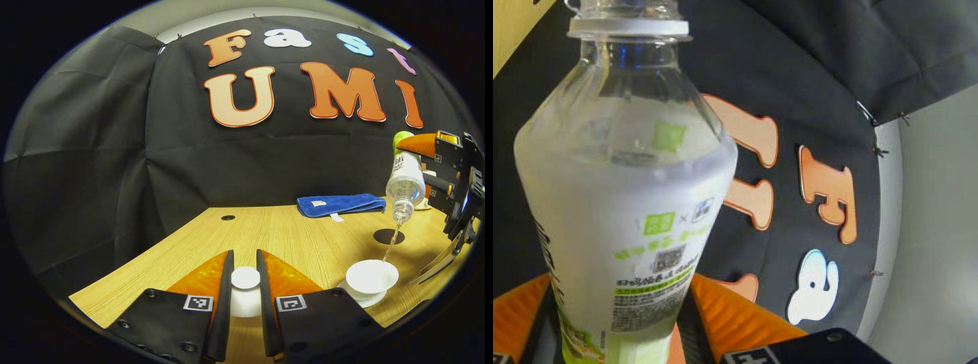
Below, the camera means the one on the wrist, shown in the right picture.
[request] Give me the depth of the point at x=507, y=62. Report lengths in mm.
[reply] Approx. 435 mm
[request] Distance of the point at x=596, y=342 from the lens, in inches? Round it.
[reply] Approx. 4 in
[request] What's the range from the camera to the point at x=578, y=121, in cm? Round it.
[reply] Approx. 6 cm
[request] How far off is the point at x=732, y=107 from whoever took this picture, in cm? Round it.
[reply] Approx. 71 cm
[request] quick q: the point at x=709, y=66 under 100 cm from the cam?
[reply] Yes
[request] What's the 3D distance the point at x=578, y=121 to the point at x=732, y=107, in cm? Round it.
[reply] Approx. 68 cm
